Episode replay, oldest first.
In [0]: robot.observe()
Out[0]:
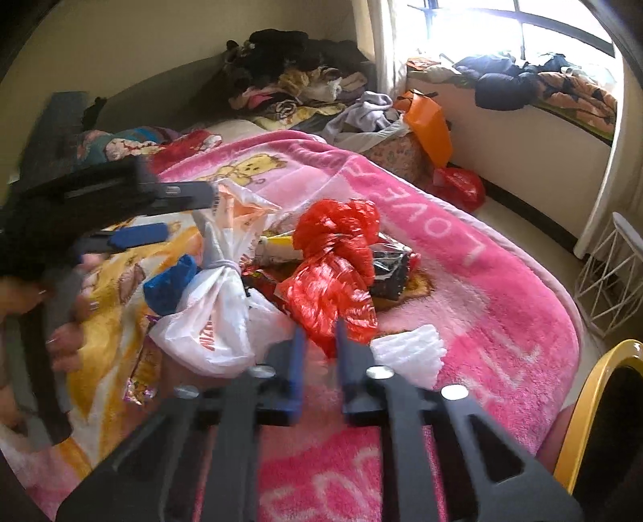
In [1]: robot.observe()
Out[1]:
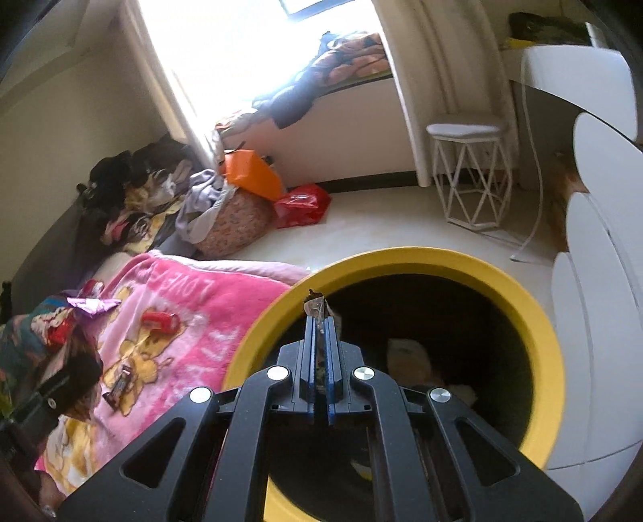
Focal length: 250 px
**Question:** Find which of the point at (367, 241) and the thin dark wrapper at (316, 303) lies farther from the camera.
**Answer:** point at (367, 241)

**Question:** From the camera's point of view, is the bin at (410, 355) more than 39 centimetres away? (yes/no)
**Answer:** no

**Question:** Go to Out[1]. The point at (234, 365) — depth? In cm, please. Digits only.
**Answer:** 20.2

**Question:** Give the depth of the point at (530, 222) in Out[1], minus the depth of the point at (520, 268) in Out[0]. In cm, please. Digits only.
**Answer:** 58.1

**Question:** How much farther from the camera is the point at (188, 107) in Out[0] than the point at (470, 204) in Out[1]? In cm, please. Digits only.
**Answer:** 46.5

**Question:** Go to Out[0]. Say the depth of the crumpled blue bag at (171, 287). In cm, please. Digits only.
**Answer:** 15.8

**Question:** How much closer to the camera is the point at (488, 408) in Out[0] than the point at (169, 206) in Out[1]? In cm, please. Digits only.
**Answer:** 142.2

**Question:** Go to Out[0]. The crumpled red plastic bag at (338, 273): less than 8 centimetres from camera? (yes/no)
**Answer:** no

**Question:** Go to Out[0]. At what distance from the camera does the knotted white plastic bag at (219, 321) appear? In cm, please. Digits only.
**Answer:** 13.9

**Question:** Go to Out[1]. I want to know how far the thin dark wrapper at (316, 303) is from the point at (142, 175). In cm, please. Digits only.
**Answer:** 184.1

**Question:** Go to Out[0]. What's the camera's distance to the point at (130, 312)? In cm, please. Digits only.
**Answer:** 20.4

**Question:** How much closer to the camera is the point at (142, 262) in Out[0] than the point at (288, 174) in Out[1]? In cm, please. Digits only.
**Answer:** 138.2

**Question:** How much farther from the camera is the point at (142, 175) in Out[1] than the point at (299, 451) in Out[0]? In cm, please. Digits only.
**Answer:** 120.3

